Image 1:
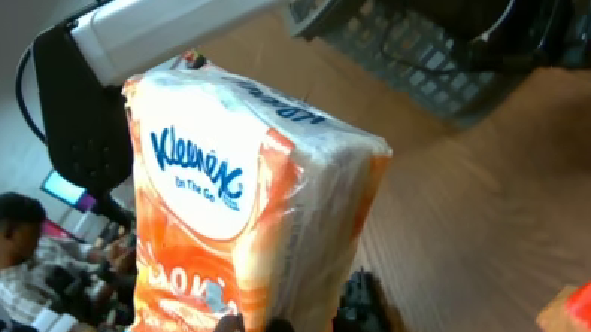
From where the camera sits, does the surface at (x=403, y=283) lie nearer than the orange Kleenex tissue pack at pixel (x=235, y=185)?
No
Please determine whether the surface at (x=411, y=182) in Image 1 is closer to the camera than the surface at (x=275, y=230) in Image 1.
No
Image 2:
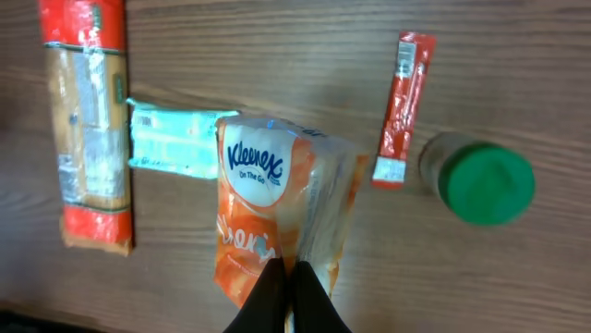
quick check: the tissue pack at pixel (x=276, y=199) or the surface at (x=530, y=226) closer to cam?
That's the tissue pack at pixel (x=276, y=199).
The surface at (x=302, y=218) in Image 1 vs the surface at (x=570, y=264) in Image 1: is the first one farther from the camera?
No
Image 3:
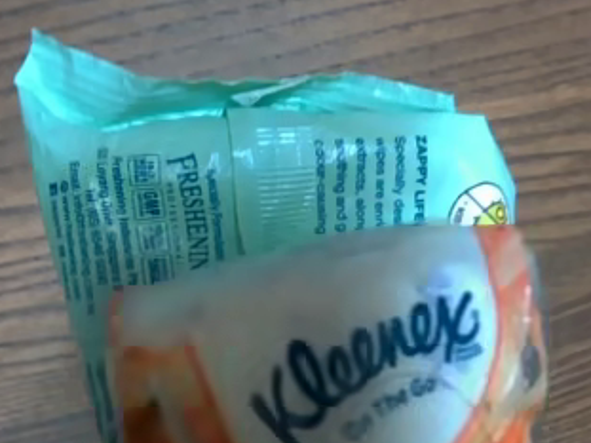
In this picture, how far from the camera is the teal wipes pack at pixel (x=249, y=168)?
Around 0.077 meters.
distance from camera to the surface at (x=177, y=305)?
Its depth is about 0.071 meters.
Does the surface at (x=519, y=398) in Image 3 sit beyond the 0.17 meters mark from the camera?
No
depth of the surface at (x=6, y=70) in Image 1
4.540 meters.
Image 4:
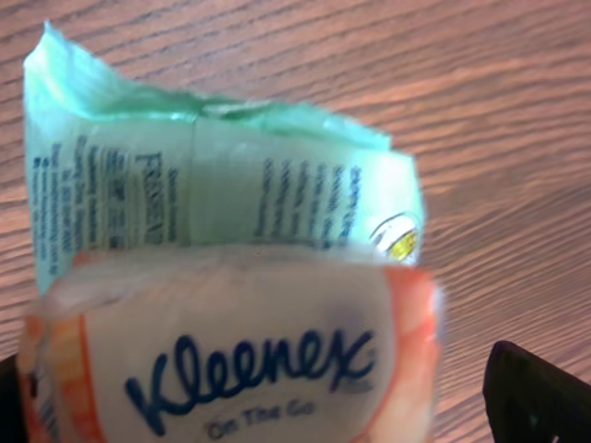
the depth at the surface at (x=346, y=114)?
About 0.185 meters.
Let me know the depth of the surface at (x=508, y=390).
I'd estimate 0.082 meters.
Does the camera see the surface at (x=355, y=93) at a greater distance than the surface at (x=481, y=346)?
No
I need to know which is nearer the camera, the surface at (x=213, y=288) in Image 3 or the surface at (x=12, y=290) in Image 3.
The surface at (x=213, y=288) in Image 3 is nearer the lens.
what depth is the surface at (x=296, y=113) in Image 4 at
Maybe 0.179 meters.
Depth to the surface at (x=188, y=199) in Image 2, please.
It's 0.368 meters away.
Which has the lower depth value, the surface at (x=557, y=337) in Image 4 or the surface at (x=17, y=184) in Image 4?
The surface at (x=17, y=184) in Image 4 sits closer.
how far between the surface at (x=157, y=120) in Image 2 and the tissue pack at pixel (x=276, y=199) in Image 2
Roughly 0.279 meters.
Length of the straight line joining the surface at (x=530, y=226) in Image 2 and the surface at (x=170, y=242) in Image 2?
Around 0.420 meters.
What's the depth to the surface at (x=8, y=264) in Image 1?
Depth: 2.336 meters.
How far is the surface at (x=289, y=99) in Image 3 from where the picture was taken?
I'd say 0.083 meters.
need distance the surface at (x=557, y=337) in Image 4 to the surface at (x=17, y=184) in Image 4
Best guess: 0.280 meters.
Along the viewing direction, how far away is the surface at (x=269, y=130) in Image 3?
It's about 0.078 meters away.
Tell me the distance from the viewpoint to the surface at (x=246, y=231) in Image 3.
0.076 meters or so.
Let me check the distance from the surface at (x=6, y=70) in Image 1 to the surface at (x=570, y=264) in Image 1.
Looks like 5.218 meters.
